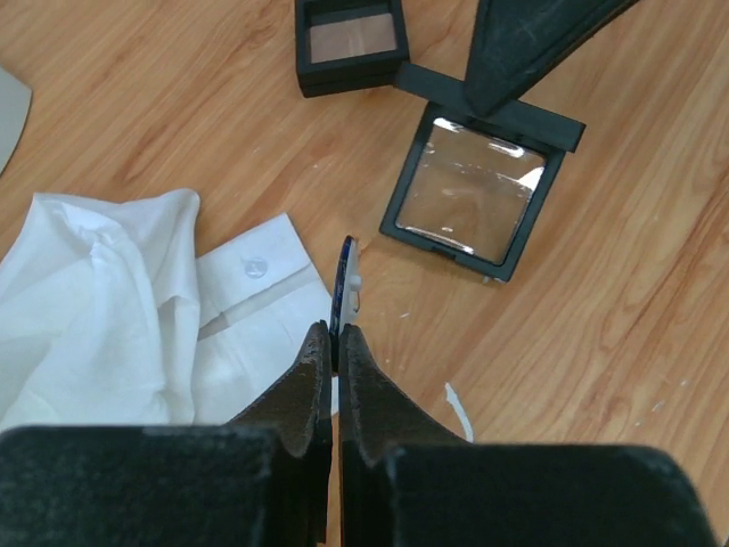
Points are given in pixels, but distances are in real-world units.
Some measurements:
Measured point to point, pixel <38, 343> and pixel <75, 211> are 0.070m apart.
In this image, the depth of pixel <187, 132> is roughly 0.316m.
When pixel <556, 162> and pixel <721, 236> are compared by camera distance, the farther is pixel <721, 236>.
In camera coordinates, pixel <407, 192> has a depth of 0.233m.
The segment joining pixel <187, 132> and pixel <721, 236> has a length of 0.308m.
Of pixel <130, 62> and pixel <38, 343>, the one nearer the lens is pixel <38, 343>.
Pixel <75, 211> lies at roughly 0.232m from the camera.
